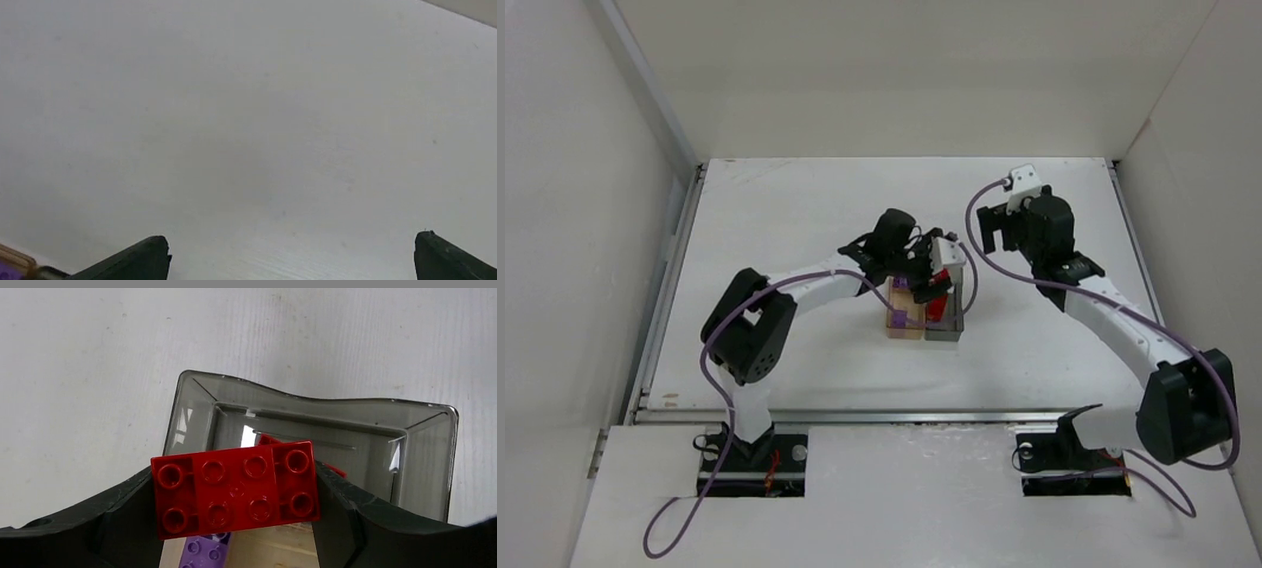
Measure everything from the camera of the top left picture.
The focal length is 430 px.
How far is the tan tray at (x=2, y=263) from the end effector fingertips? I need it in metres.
0.256
